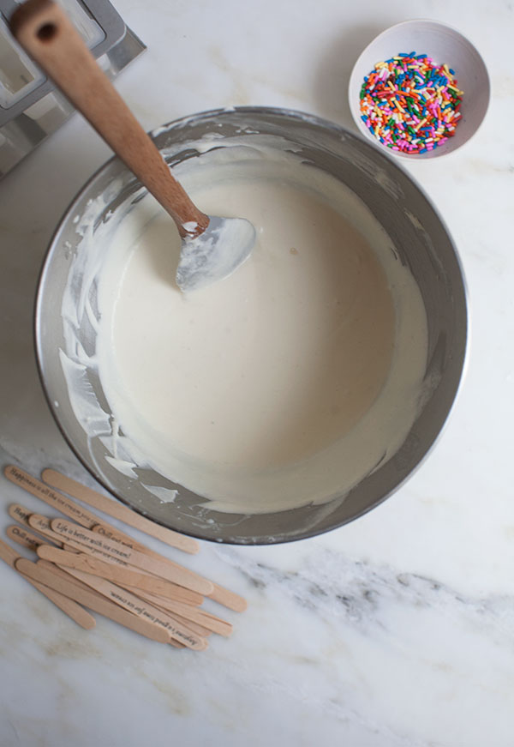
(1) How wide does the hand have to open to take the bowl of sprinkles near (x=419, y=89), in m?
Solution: Looks like 0.082 meters.
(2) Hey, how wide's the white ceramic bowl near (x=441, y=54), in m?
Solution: I'd say 0.080 meters.
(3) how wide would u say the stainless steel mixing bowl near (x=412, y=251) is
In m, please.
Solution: Close to 0.234 meters.
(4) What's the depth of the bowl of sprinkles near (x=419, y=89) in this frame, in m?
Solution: Its depth is about 0.500 meters.
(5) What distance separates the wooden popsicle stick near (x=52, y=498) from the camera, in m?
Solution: Looks like 0.510 meters.
